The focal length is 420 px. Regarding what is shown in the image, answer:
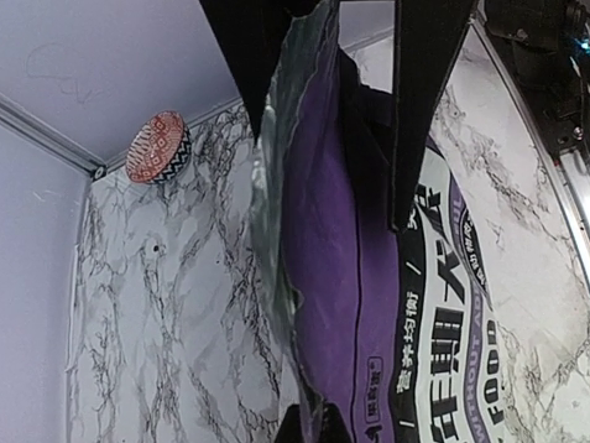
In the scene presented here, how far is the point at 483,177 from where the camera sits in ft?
1.239

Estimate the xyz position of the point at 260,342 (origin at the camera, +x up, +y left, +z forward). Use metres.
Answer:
(-0.130, 0.038, 0.437)

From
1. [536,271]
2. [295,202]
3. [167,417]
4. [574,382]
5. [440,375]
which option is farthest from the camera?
[167,417]

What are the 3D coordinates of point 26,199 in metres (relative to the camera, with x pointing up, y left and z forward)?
(0.034, 0.478, 0.639)

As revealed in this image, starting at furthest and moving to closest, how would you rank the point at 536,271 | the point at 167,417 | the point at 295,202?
1. the point at 167,417
2. the point at 536,271
3. the point at 295,202

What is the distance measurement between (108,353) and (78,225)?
27.5cm

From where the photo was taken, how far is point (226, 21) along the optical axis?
0.310 feet

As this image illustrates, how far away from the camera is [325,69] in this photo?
0.332 ft

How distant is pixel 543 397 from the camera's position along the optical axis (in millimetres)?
283

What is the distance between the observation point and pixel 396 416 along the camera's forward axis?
0.384ft

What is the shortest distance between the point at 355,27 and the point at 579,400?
51.4 cm

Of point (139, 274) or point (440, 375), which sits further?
point (139, 274)

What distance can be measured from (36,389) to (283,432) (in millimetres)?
667

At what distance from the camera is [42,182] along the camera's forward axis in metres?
0.678

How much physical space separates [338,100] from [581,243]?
320mm

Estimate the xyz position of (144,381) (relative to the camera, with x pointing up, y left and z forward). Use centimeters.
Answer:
(-21.1, 19.9, 49.9)

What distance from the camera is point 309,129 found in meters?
0.096

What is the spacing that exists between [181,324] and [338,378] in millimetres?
439

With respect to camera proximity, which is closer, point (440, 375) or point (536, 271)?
point (440, 375)

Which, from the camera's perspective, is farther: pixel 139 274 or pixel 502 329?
pixel 139 274

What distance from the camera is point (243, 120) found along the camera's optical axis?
1.892ft

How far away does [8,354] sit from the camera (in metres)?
0.528

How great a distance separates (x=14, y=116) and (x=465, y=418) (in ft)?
2.597
